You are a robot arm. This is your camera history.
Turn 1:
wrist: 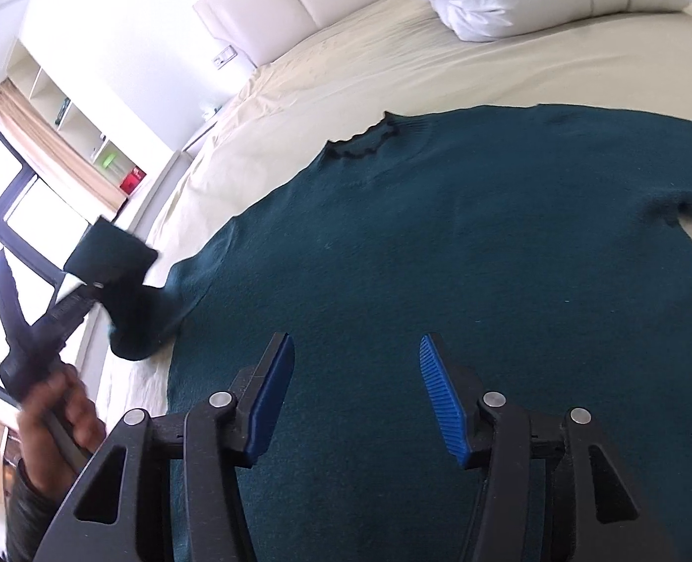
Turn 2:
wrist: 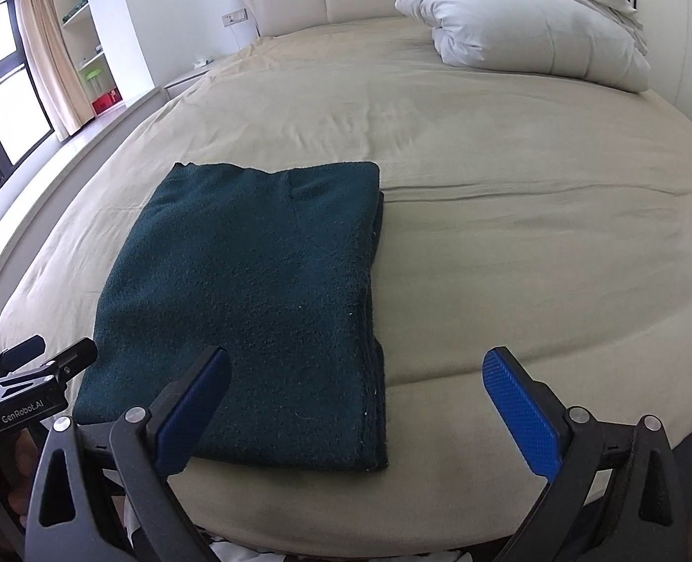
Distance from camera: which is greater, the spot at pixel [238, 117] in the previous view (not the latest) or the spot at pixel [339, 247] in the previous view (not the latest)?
the spot at pixel [238, 117] in the previous view (not the latest)
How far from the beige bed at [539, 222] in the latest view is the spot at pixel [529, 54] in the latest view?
0.420 m
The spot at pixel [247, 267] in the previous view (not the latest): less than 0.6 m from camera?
yes
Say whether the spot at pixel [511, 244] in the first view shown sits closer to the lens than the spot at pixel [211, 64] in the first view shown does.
yes
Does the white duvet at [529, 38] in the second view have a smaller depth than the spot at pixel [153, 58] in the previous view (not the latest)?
yes
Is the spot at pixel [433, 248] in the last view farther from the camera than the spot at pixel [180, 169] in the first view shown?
no
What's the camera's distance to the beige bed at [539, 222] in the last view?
0.194 m
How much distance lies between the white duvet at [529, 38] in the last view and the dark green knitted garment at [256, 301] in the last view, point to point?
0.572 m
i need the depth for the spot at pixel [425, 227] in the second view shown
0.207 m
